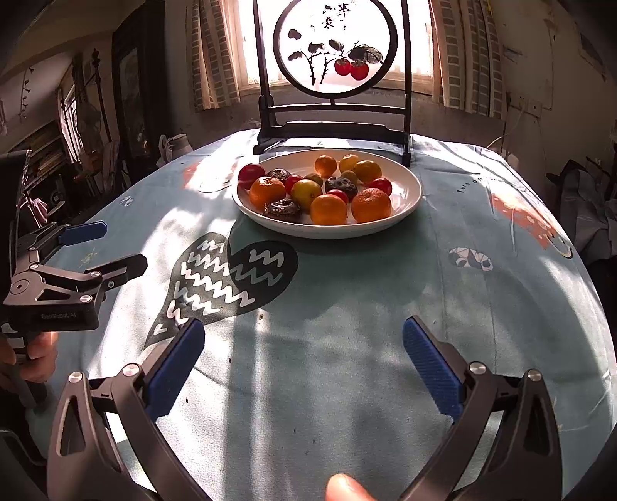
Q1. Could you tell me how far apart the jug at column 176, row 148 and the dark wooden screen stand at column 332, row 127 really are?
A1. 85.4 centimetres

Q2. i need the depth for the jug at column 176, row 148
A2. 95.2 centimetres

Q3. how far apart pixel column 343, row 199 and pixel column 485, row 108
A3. 90.1 centimetres

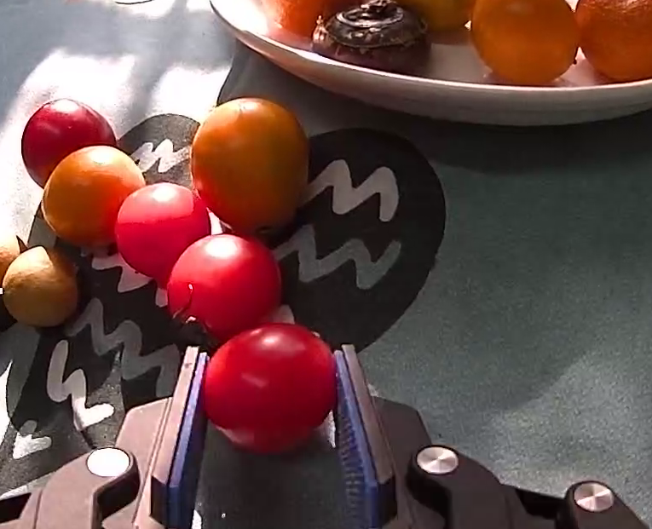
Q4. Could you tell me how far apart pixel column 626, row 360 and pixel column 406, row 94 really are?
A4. 9.5 centimetres

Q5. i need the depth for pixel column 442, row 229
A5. 15.3 centimetres

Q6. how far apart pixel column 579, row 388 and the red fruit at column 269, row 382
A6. 7.7 centimetres

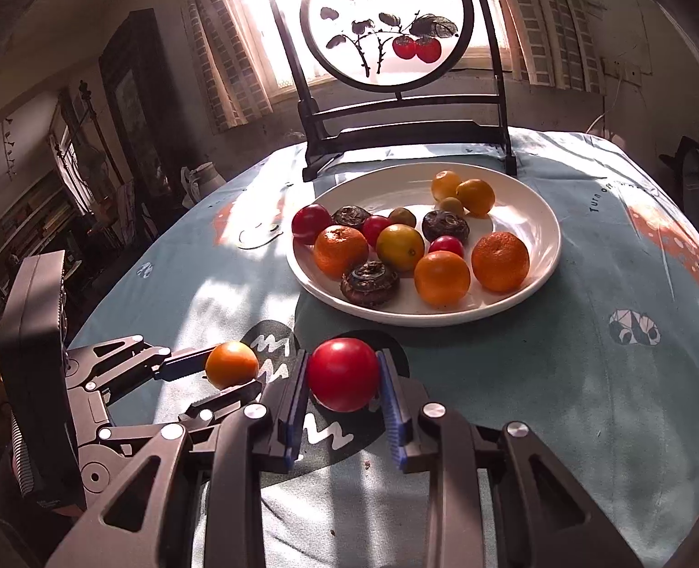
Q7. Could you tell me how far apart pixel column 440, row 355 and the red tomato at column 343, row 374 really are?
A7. 9.5 centimetres

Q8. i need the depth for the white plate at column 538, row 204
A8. 22.3 centimetres

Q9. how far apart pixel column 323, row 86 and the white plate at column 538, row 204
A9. 105.6 centimetres

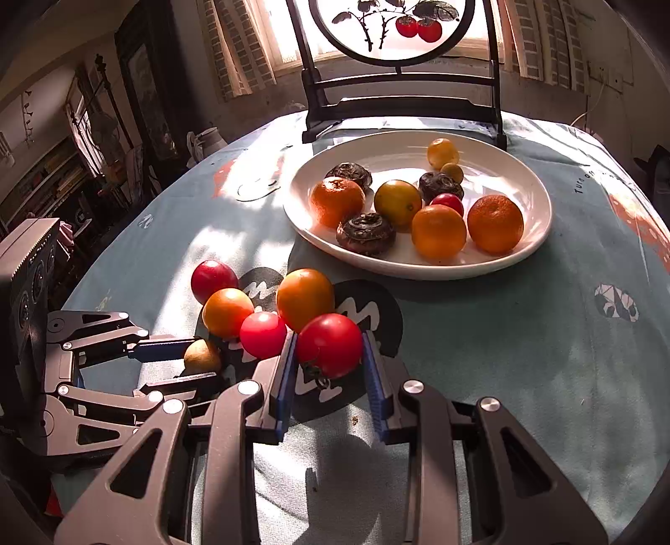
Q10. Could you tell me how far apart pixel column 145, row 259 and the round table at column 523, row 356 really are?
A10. 40.7 centimetres

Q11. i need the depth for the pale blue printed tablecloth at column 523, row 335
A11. 12.4 centimetres

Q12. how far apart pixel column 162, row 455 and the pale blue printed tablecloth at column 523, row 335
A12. 18.2 centimetres

